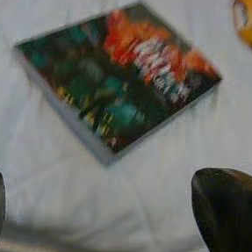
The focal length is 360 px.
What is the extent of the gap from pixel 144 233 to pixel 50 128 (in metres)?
0.128

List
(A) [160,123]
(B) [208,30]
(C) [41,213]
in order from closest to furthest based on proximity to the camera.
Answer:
1. (C) [41,213]
2. (A) [160,123]
3. (B) [208,30]

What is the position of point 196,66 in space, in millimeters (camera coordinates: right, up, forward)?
(78, 67, 428)

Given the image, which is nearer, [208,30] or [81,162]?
[81,162]

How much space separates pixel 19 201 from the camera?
29.0cm

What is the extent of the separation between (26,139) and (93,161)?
0.062 metres

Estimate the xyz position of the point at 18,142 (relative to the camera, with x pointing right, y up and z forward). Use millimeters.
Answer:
(-93, -14, 298)

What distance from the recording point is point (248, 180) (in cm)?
9.0

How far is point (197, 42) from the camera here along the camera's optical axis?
481 millimetres

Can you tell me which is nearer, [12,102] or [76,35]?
[12,102]

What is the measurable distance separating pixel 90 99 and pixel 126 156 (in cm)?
6.2

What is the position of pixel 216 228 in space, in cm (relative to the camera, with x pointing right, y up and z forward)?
(2.3, -2.6, 9.4)

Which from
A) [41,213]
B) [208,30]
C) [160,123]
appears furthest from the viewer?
[208,30]

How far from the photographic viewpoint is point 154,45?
1.376ft

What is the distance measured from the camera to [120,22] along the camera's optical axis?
1.377ft

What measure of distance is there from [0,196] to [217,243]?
58 mm

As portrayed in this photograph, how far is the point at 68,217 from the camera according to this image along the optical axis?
0.303m

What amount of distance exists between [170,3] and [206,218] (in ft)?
1.502

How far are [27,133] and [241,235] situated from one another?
250 mm

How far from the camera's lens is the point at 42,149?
0.305 m

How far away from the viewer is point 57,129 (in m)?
0.317

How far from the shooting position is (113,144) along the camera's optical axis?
1.044 ft

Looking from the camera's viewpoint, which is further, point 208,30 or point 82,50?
point 208,30
